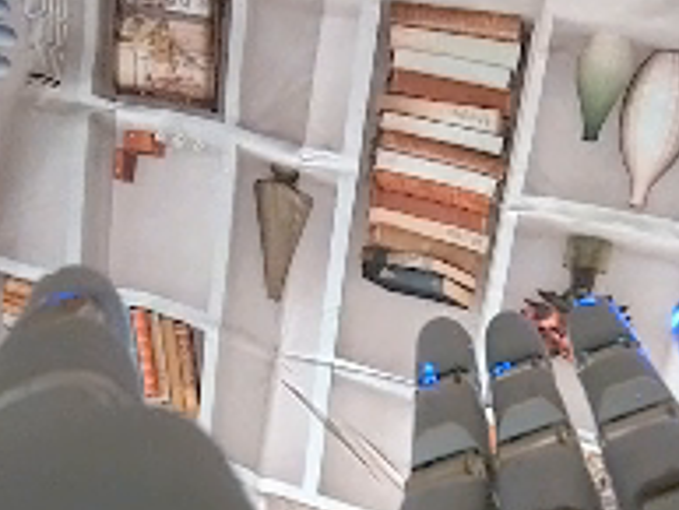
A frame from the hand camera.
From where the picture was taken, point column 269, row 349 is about 87.1 centimeters away.
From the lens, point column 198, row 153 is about 87.8 centimeters away.
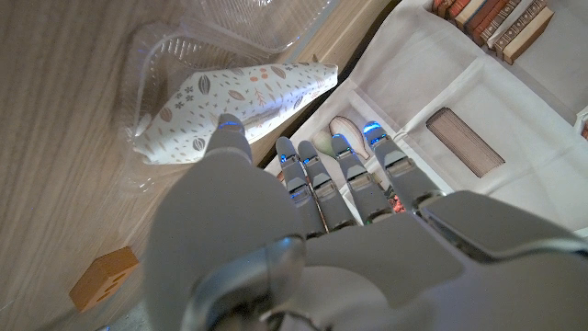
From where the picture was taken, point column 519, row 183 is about 42.1 centimeters away.
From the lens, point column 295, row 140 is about 53.2 centimeters away.
